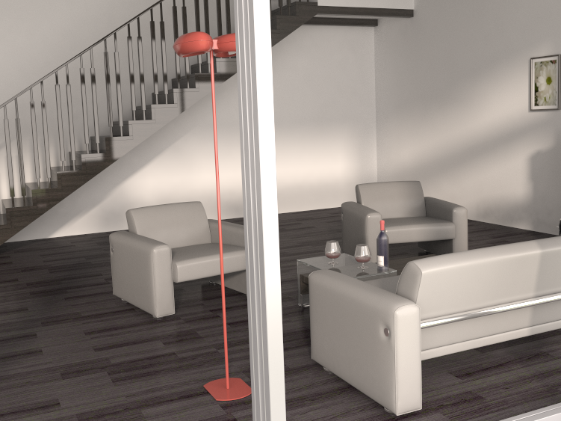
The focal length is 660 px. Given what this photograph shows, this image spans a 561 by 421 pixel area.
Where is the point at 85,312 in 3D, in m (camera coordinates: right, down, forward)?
(-1.45, 0.76, 4.93)

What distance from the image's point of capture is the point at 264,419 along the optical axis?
7.33 feet

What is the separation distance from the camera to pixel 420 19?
8921mm

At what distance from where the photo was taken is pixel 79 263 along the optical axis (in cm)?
668

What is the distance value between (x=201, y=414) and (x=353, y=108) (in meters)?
7.39

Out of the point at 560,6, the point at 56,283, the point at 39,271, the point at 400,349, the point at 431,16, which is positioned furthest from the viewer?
the point at 431,16

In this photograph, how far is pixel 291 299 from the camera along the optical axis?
5.08 m

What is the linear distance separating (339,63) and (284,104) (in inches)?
43.3

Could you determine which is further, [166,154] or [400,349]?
[166,154]

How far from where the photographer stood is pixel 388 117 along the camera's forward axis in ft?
32.2

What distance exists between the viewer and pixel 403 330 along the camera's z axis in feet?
9.70

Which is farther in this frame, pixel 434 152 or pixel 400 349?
pixel 434 152

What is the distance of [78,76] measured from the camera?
821 cm

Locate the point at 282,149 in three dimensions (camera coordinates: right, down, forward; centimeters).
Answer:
(3, -88, 952)

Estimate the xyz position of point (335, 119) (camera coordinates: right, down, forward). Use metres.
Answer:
(0.82, -1.36, 9.84)

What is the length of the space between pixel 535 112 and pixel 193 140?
4325mm

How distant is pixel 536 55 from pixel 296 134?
11.7ft

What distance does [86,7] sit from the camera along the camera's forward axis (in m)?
8.16

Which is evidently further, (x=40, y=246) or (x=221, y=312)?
(x=40, y=246)

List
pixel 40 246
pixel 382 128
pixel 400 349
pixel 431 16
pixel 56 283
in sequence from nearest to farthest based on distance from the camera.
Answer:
pixel 400 349
pixel 56 283
pixel 40 246
pixel 431 16
pixel 382 128

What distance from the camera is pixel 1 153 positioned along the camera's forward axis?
794 centimetres

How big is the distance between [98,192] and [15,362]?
15.5 ft

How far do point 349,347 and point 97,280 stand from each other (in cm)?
331
